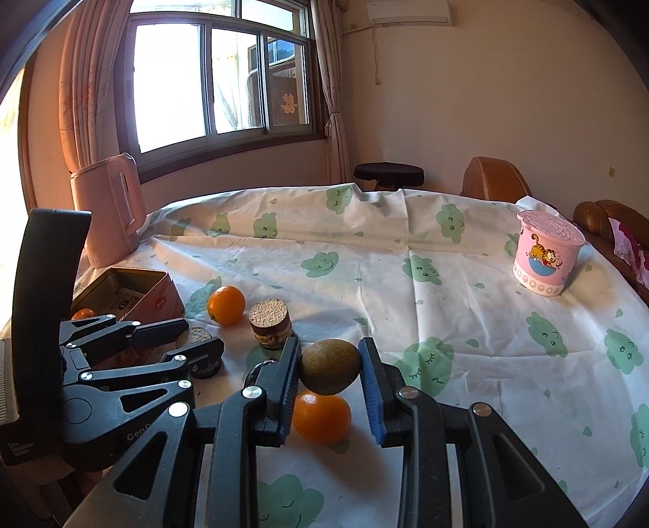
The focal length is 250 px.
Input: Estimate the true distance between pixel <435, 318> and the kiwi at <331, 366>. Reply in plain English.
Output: roughly 150 millimetres
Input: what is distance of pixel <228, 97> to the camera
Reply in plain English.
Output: 1254 millimetres, roughly.
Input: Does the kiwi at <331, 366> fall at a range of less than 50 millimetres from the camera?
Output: no
